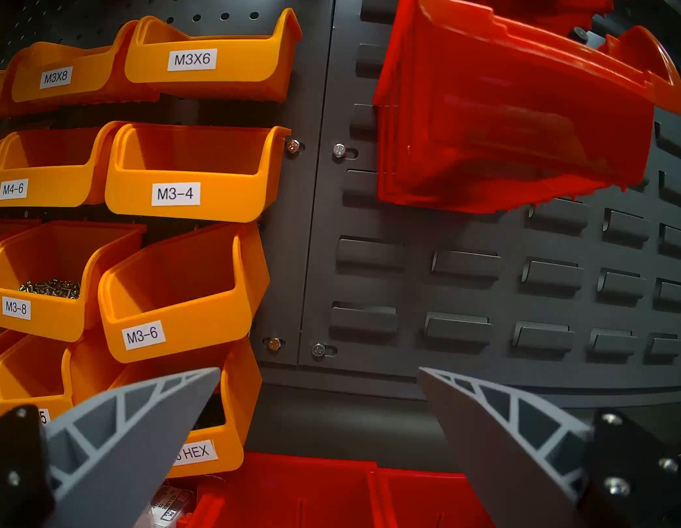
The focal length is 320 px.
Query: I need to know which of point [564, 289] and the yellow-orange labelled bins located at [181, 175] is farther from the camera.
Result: Point [564, 289]
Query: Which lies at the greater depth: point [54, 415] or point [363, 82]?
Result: Point [363, 82]
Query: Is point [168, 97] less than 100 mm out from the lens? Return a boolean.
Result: False
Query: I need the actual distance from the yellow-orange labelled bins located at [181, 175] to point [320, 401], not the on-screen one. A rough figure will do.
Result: About 190 mm
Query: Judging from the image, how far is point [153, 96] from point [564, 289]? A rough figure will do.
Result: About 350 mm
